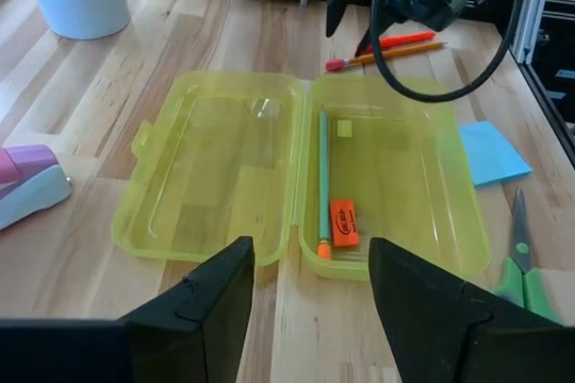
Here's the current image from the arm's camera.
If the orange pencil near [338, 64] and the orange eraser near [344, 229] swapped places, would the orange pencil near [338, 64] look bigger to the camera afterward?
yes

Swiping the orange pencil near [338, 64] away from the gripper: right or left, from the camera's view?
right

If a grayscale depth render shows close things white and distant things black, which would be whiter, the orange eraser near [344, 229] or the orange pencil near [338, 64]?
the orange eraser

